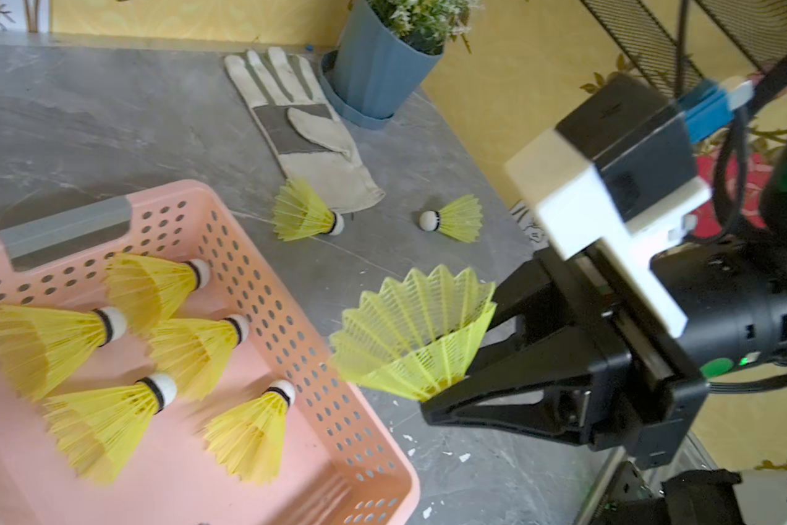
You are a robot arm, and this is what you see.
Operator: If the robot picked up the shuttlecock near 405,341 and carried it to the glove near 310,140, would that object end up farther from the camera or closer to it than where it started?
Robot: farther
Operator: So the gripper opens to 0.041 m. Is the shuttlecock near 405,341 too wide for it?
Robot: yes
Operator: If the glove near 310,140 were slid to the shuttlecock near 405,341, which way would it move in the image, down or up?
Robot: down
